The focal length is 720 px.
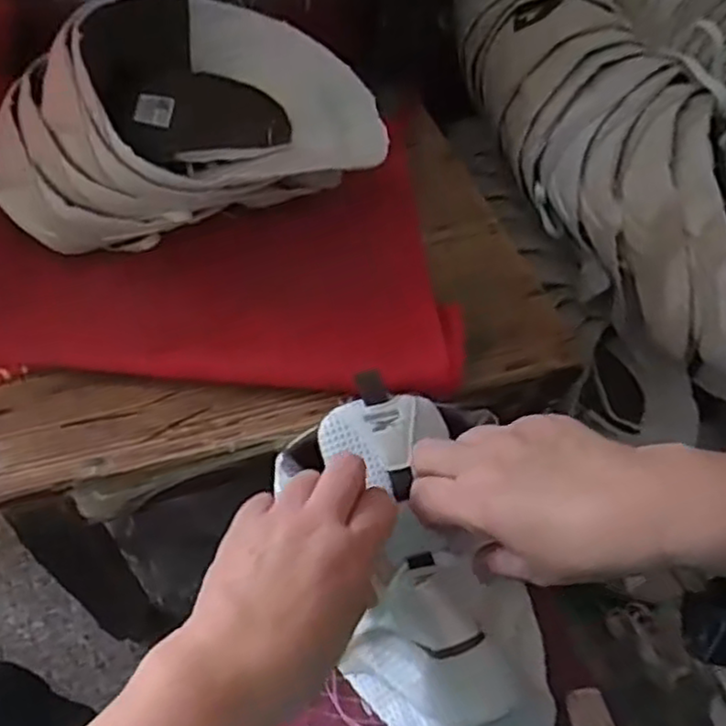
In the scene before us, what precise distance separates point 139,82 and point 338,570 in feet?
1.286

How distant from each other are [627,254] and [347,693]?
392 mm

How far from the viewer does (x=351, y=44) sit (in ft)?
2.164

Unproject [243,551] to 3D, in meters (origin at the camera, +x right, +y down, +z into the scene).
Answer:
(-0.059, 0.093, 0.347)

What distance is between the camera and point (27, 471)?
0.456 metres

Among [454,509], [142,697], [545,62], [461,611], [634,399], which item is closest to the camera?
[142,697]

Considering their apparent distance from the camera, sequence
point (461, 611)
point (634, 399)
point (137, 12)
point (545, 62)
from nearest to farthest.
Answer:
point (461, 611), point (137, 12), point (545, 62), point (634, 399)

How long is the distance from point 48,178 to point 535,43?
0.403 meters

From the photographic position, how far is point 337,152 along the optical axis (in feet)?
1.781

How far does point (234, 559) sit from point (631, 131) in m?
0.443

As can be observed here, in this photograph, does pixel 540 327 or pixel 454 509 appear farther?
pixel 540 327

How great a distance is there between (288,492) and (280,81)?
12.33 inches

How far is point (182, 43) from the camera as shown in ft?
1.743

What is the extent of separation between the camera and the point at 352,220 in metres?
0.560

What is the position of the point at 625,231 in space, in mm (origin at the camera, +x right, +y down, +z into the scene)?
(204, -102, 574)

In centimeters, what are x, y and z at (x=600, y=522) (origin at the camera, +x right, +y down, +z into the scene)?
(10.4, 7.1, 32.0)

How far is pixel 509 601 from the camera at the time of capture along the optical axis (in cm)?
42.0

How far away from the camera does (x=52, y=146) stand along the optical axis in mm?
468

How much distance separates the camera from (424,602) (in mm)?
413

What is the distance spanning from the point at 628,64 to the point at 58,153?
437mm

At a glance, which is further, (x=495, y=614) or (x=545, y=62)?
(x=545, y=62)

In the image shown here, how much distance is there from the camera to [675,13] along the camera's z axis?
0.644 m

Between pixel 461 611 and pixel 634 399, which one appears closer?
pixel 461 611
